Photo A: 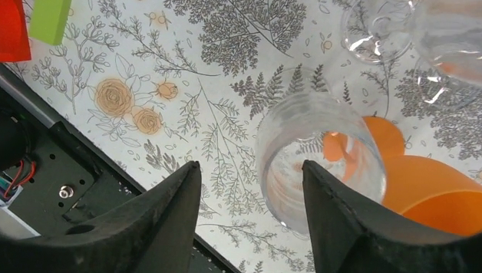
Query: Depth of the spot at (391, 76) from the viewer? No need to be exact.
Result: About 12 inches.
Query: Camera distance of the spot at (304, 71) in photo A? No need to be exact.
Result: About 12 inches.
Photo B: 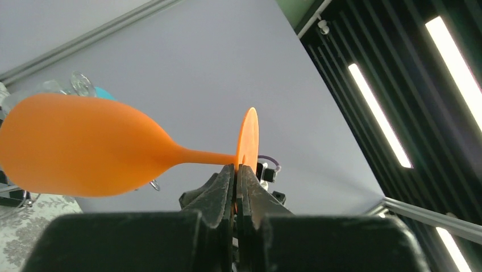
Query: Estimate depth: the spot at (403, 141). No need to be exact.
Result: About 92 inches.
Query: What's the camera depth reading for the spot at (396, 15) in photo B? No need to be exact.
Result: About 69 inches.
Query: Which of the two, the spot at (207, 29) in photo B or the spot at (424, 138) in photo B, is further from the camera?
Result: The spot at (424, 138) in photo B.
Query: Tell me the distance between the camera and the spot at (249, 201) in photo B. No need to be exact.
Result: About 3 inches.
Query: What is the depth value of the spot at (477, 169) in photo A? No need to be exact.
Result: About 13 inches.
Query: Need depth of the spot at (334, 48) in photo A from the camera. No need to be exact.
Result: About 12 inches.
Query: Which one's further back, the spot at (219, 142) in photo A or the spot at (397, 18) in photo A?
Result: The spot at (219, 142) in photo A.
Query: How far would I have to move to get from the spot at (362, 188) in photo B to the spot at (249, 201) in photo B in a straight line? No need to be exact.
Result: About 38 inches.
